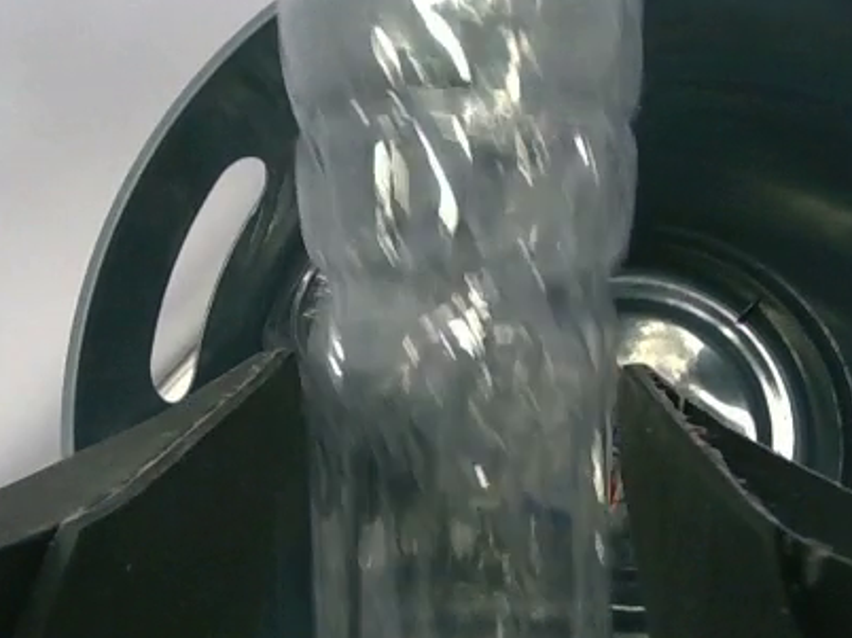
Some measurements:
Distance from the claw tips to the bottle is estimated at 65 mm.
